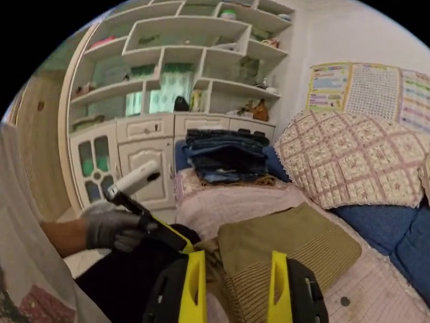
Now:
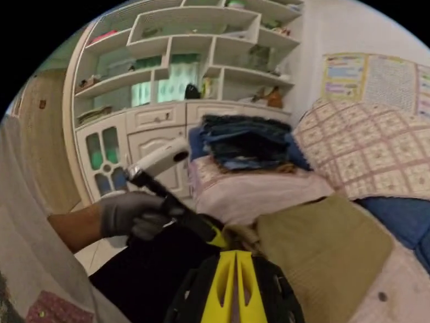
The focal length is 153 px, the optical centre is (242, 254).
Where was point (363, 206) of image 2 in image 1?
[337, 215]
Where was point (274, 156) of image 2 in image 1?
[253, 169]
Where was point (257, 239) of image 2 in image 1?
[216, 248]
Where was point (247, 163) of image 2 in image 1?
[226, 176]
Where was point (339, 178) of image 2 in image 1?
[315, 188]
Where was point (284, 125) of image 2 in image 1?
[264, 138]
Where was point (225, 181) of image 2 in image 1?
[204, 193]
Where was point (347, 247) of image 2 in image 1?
[305, 253]
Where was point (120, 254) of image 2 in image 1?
[103, 260]
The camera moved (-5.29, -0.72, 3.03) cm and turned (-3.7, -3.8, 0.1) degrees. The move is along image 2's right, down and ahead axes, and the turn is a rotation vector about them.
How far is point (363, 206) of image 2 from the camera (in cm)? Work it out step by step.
Match in image 1: (337, 215)
Lens distortion: too large to triangulate
Depth ≈ 51.6 cm
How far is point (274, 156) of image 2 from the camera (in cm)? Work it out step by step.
Match in image 1: (253, 169)
Lens distortion: too large to triangulate
Depth ≈ 62.9 cm
